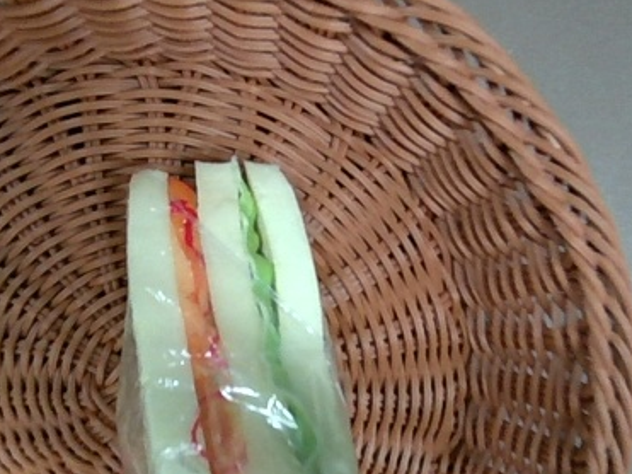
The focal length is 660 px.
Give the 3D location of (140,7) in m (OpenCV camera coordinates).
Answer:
(-0.050, -0.065, 0.189)

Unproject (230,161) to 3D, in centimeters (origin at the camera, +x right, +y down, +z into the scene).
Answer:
(-2.8, -2.4, 21.2)

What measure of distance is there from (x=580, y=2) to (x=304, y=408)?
174mm

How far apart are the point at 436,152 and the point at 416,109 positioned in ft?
0.05

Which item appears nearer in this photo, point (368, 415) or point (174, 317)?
point (174, 317)

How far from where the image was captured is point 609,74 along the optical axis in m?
0.24

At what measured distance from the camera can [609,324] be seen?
0.19 meters

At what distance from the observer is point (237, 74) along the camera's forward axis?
0.21 metres

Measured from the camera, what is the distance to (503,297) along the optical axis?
216mm

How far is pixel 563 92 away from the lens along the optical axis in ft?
0.79

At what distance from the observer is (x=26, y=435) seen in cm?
22.4

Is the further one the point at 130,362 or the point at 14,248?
the point at 14,248

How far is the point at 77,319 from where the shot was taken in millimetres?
220

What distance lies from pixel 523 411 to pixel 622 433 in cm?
3.1

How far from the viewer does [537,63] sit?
0.24 metres

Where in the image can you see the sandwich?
(242,421)

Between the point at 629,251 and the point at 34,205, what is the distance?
214 mm
